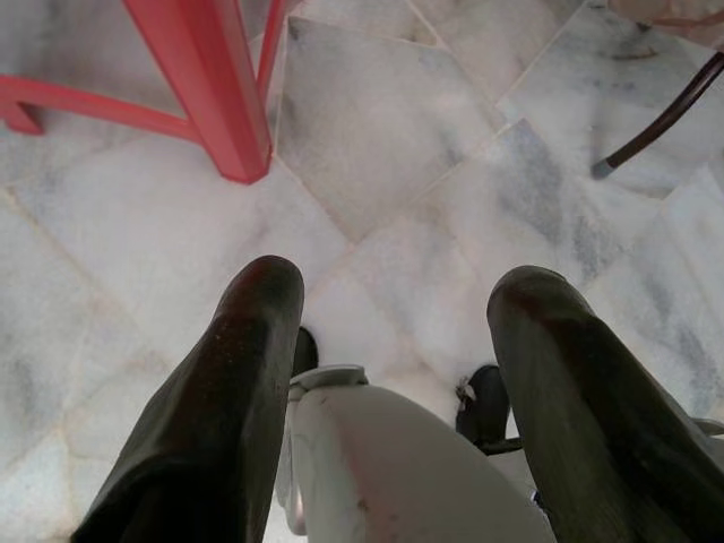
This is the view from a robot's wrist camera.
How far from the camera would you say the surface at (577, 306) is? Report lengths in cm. 8.3 centimetres
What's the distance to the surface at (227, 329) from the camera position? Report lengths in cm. 7.0 centimetres
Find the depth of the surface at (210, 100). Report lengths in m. 0.427 metres
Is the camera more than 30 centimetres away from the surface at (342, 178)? yes
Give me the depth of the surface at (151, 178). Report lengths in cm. 61.7 centimetres
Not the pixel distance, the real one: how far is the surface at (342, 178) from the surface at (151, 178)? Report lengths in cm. 25.7 centimetres
